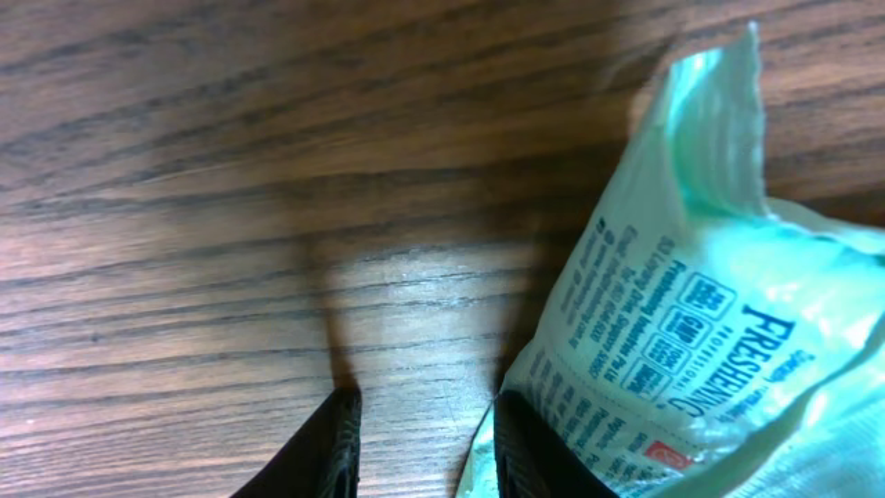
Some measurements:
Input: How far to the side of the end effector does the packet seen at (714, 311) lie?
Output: right: 4.0 cm
